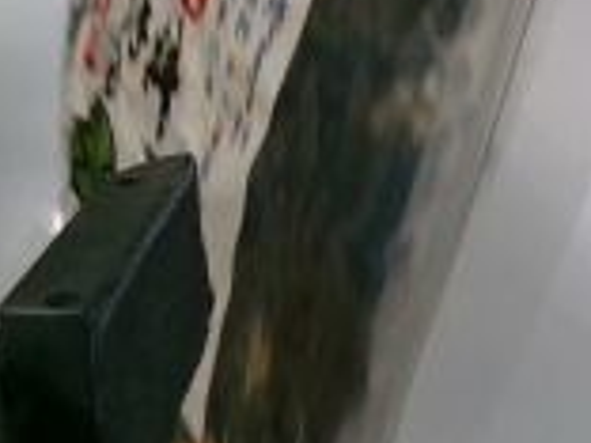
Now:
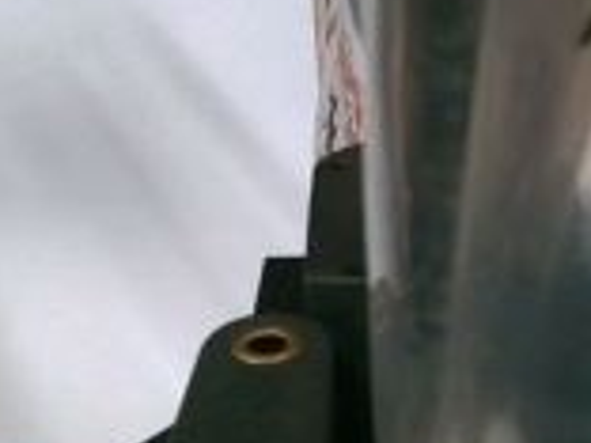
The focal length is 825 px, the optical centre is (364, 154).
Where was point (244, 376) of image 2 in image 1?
on the gripper
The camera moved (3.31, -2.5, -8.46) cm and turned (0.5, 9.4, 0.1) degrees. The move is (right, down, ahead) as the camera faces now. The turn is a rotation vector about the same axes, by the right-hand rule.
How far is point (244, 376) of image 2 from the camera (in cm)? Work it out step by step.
In image 1: it moves with the camera, so can't triangulate
Depth ≈ 7.0 cm
